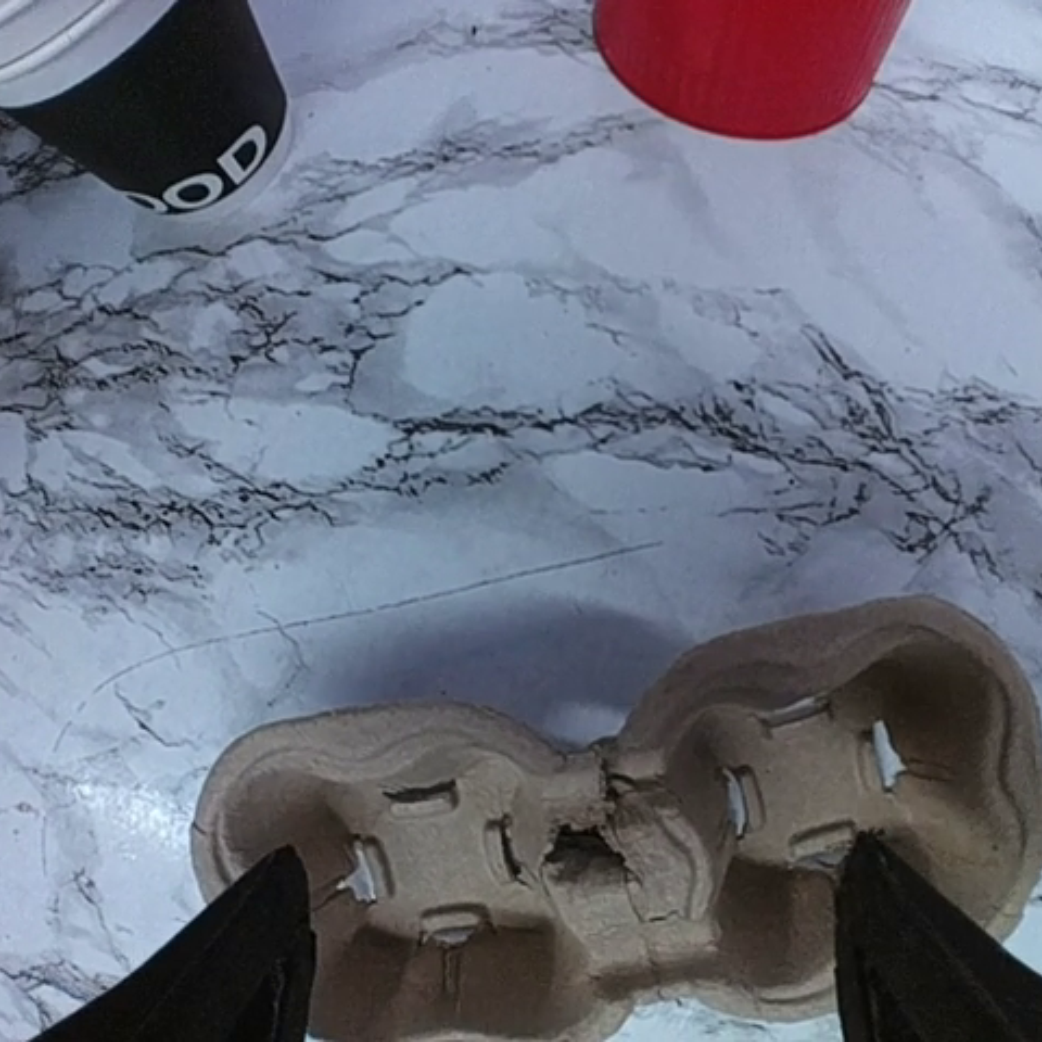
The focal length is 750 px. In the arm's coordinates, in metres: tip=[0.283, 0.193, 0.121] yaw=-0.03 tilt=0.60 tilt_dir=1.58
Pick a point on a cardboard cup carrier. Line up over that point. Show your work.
Cardboard cup carrier: pixel (628, 836)
Where the gripper would land: (578, 786)
Gap right in the image ≈ 0.011 m
Gap up in the image ≈ -0.012 m
Image right, in the arm's axes = (cos(yaw), sin(yaw)) = (cos(-0.03), sin(-0.03)) = (1.000, -0.030)
Image up, in the arm's axes = (-sin(yaw), cos(yaw)) = (0.030, 1.000)
Move = gap right × image right + gap up × image up = 0.011 × (1.000, -0.030) + (-0.012) × (0.030, 1.000) = (0.011, -0.012) m
Goal = tip + move = (0.283, 0.193) + (0.011, -0.012) = (0.294, 0.181) m
Length of the move = √(0.011² + (-0.012)²) = 0.016 m
Lined up before the move (within 0.02 m)? 0.016 < 0.02, so yes
